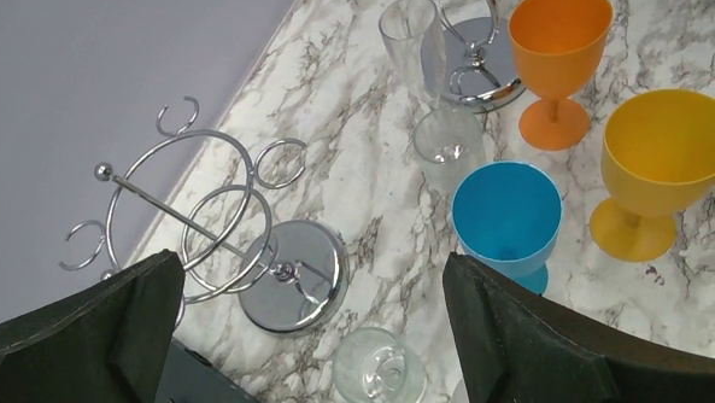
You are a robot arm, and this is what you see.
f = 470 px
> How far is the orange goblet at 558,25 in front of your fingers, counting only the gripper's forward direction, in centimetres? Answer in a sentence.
The approach depth from the fingertips to the orange goblet at 558,25 is about 34.9cm.
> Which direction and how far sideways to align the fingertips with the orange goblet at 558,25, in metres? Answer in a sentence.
The horizontal offset in the image from the tool tip to the orange goblet at 558,25 is 0.228m right.
